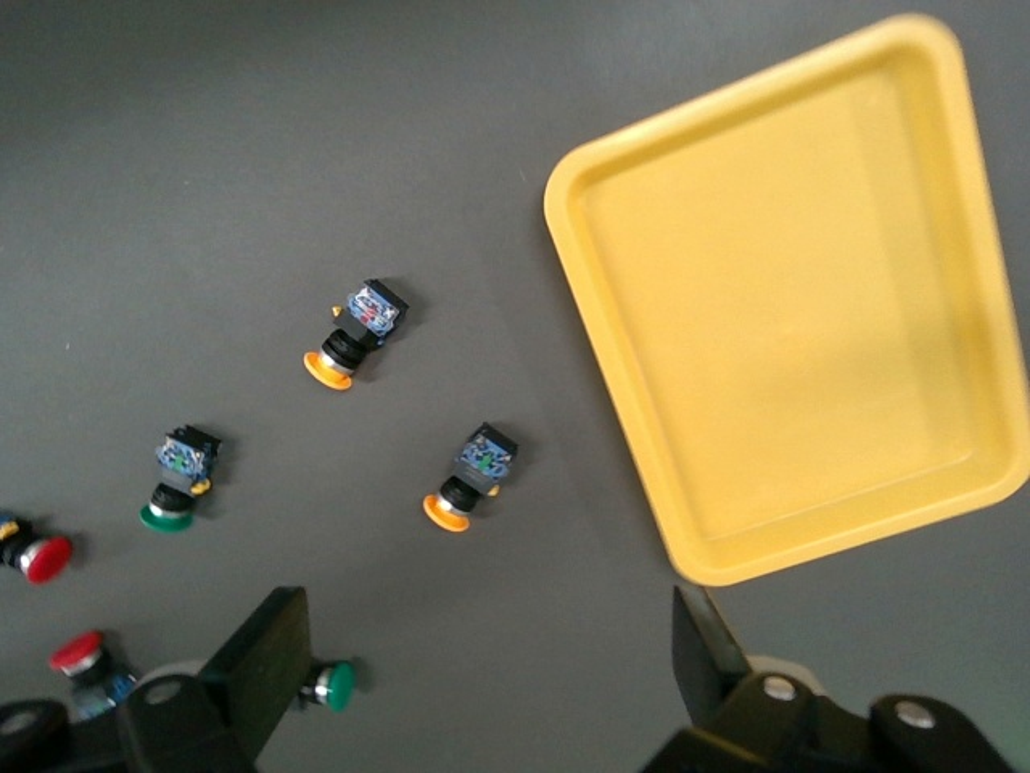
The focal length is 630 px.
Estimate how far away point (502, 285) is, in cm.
44.7
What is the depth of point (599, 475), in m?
0.483
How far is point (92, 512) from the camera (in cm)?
51.7
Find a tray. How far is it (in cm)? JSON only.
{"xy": [789, 306], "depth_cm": 43.8}
